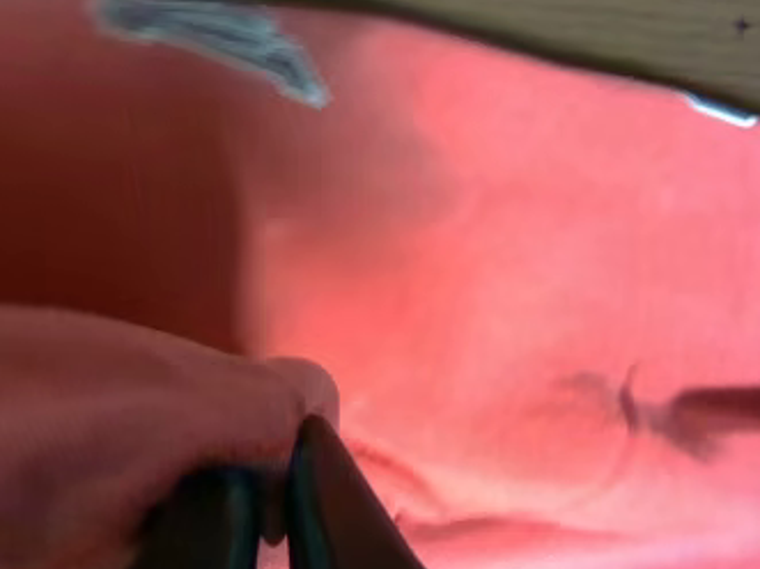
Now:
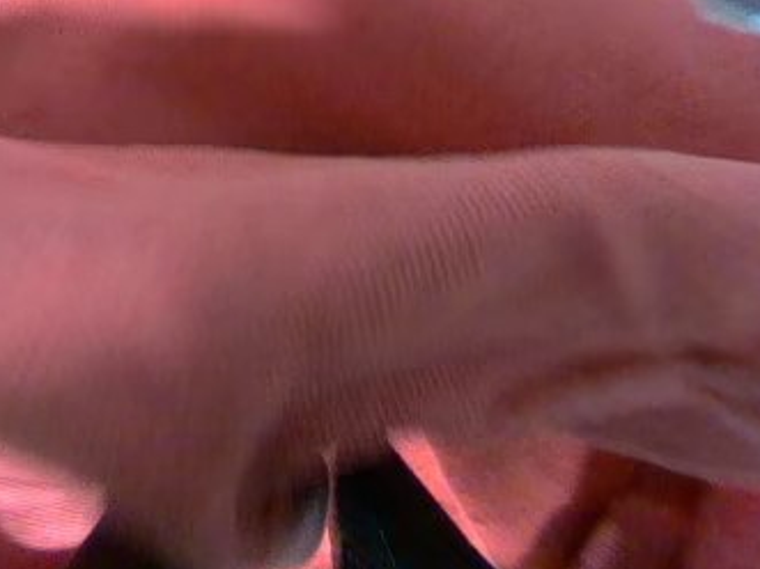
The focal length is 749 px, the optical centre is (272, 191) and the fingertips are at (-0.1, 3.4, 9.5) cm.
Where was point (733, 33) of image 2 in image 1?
[118, 43]
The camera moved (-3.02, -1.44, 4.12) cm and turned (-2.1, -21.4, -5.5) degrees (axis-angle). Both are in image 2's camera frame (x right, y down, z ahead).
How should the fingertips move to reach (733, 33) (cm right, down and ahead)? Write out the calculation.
In image 1: (118, 43)
Lens distortion: small
Without the rotation = (118, 43) rotated by (2.1, 21.4, 5.5) degrees = (417, 14)
Disparity in x = 417 - 733 = -316 px
Pixels from centre = 417 - 272 = 145 px
Depth = (focal length * move right - pixels from centre * move ahead) / disparity = (749 * (-3.02) - 145 * 4.12) / (-316) = (-2261.98 - 597.4) / (-316) = -2859.38 / (-316) = 9.0 cm
Right of the camera = (x - centre x) * depth / focal length = (733 - 272) * 9.0 / 749 = 5.5 cm
Down from the camera = (y - centre y) * depth / focal length = (33 - 191) * 9.0 / 749 = -1.9 cm
Offset = (right, down, depth) - fingertips = (5.5, -1.9, 9.0) - (-0.1, 3.4, 9.5) = (5.6, -5.3, -0.5) cm
Is that point where the fingertips would close? no
